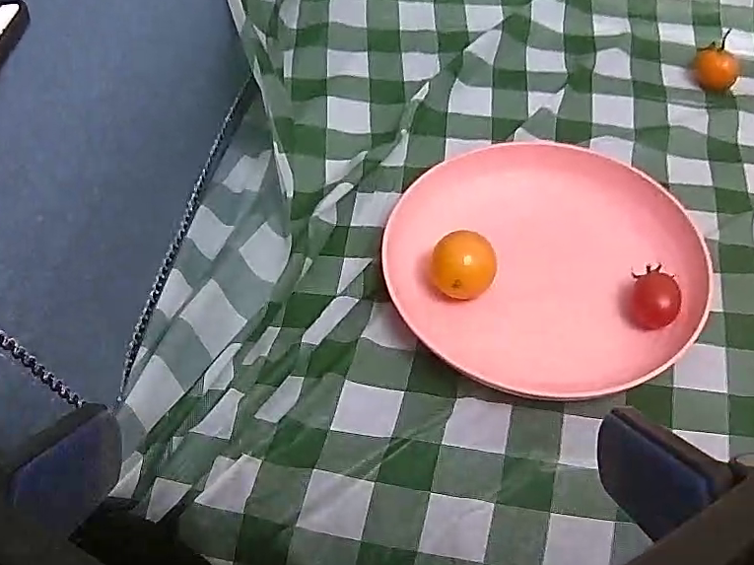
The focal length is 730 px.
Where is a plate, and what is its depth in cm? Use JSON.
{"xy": [567, 208], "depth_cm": 46.8}
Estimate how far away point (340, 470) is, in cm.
35.8
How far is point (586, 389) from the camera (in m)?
0.37
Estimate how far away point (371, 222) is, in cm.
47.1
